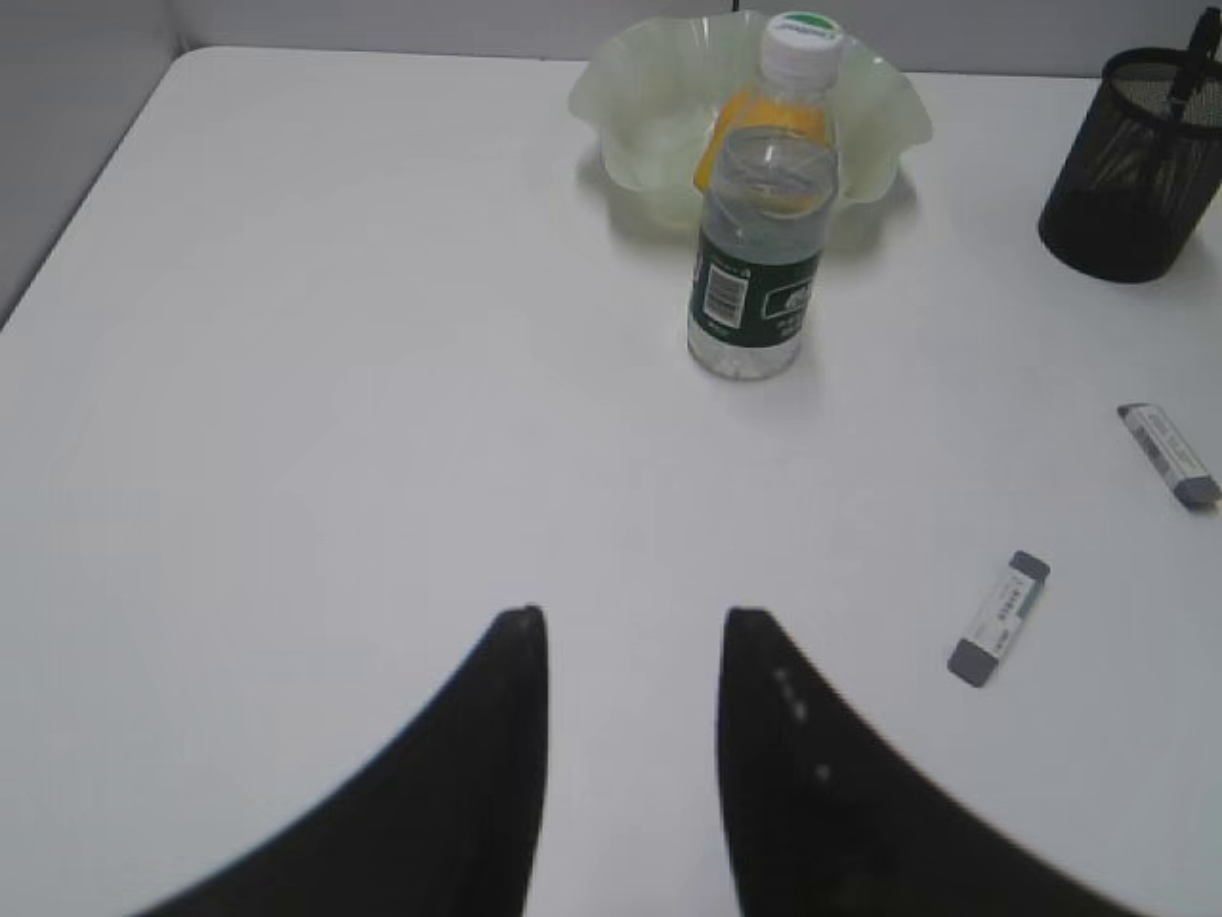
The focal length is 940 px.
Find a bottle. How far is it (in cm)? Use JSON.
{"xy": [770, 195], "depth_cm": 39.9}
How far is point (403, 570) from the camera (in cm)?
39.6
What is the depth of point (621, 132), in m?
0.575
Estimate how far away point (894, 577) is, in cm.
40.2
